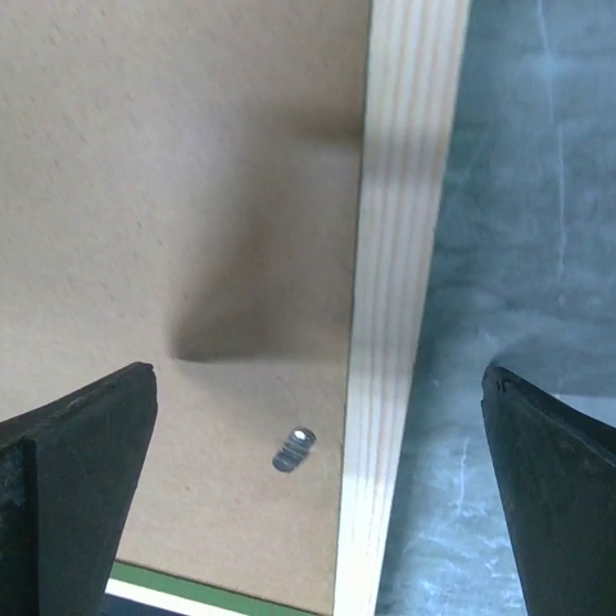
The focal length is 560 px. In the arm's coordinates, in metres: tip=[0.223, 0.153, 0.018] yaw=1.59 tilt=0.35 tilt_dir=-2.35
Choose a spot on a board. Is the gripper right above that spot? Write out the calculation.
Board: pixel (73, 163)
Spot straight below the gripper: (327, 351)
Offset right in the image: about -0.066 m
Offset up in the image: about 0.050 m
Image right, in the arm's axes = (cos(yaw), sin(yaw)) = (cos(1.59), sin(1.59)) = (-0.019, 1.000)
Image up, in the arm's axes = (-sin(yaw), cos(yaw)) = (-1.000, -0.019)
Move = offset right * image right + offset up * image up = -0.066 * (-0.019, 1.000) + 0.050 * (-1.000, -0.019) = (-0.049, -0.067) m
Goal = tip + move = (0.223, 0.153) + (-0.049, -0.067) = (0.174, 0.086) m
Length of the move = sqrt((-0.049)^2 + (-0.067)^2) = 0.083 m
Lined up (within 0.02 m)? 0.083 >= 0.02, so no
